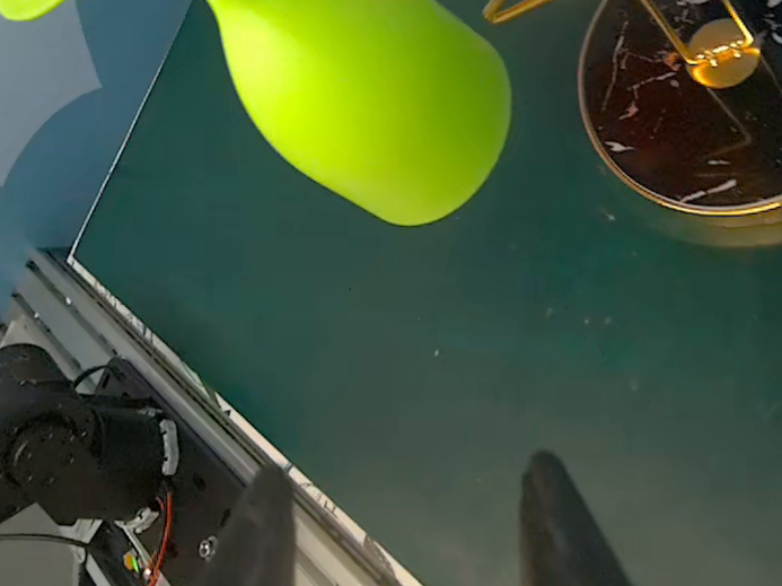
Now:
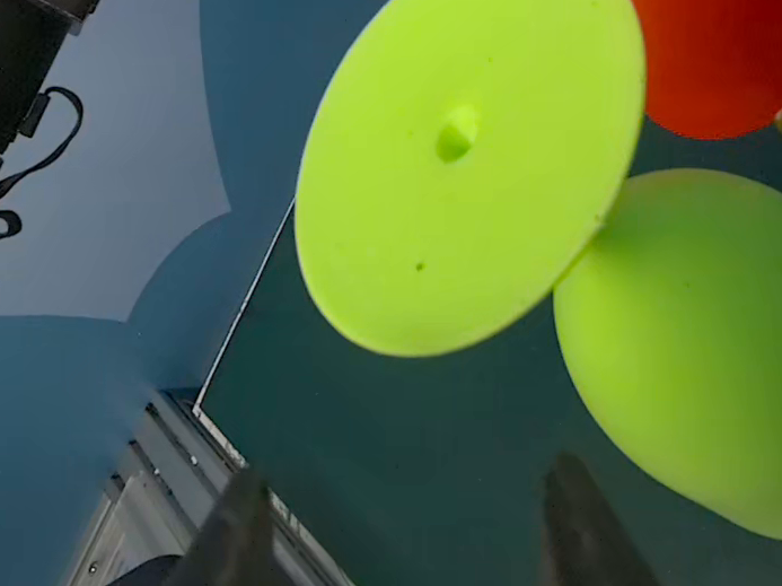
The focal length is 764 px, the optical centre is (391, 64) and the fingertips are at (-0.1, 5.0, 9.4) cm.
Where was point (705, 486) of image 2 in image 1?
[335, 170]
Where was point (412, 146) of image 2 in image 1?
out of view
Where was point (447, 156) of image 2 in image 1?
out of view
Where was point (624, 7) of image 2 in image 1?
out of view
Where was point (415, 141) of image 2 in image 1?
out of view
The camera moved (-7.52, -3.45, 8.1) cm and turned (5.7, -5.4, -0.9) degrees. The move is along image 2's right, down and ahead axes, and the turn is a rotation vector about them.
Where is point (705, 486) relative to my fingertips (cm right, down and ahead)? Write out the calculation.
In image 1: (335, 170)
Lens distortion: small
Without the rotation = (335, 170) rotated by (-5.7, 5.4, 0.9) degrees = (404, 248)
Disparity in x = 404 - 705 = -301 px
Pixels from centre = 404 - 391 = 13 px
Depth = (focal length · move right - pixels from centre · move ahead) / disparity = (764 · (-7.52) - 13 · 8.1) / (-301) = (-5745.28 - 105.3) / (-301) = -5850.58 / (-301) = 19.4 cm
Right of the camera ≈ 8.0 cm
Down from the camera ≈ 10.0 cm
Offset = (right, down, depth) - fingertips = (8.0, 10.0, 19.4) - (-0.1, 5.0, 9.4) = (8.1, 5.0, 10.0) cm
Between the fingers? no
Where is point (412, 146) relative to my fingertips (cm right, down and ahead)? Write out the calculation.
In image 1: out of view, so can't triangulate
Estimated depth ≈ 14.5 cm
Right of the camera ≈ 0.4 cm
Down from the camera ≈ 1.4 cm
Offset = (right, down, depth) - fingertips = (0.4, 1.4, 14.5) - (-0.1, 5.0, 9.4) = (0.5, -3.6, 5.1) cm
Between the fingers? no
